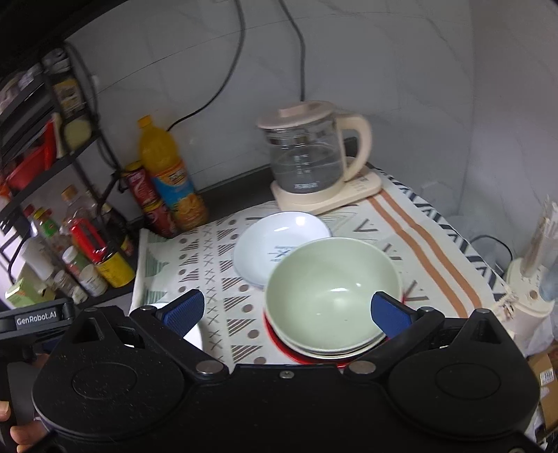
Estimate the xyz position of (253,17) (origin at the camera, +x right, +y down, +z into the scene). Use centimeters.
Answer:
(-6.9, -44.3, 40.5)

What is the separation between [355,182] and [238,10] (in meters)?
0.45

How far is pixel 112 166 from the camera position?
487mm

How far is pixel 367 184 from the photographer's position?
0.52 metres

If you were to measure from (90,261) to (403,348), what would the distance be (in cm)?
61.9

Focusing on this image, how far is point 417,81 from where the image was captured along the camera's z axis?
59.2 cm

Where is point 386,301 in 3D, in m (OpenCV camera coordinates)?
(0.047, 0.034, 0.112)

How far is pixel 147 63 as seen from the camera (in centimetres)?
39.9

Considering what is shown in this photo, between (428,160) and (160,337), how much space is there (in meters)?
0.94

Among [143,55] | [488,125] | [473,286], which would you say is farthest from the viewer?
[488,125]

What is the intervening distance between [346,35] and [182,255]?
632 millimetres

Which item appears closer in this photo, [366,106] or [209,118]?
[209,118]

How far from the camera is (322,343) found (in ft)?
0.93

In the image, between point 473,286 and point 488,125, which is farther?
point 488,125

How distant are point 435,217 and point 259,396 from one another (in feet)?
1.58

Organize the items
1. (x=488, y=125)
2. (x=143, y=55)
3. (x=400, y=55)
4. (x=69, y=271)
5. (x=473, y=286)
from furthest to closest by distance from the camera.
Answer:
(x=488, y=125) → (x=400, y=55) → (x=69, y=271) → (x=143, y=55) → (x=473, y=286)

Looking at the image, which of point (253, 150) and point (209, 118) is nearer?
point (209, 118)

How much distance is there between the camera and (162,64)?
41.4 centimetres

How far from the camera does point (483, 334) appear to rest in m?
0.07

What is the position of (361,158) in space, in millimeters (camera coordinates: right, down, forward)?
(150, -143, 491)

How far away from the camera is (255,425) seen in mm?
39

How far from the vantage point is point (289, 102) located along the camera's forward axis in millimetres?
555

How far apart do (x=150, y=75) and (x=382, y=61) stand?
557 mm
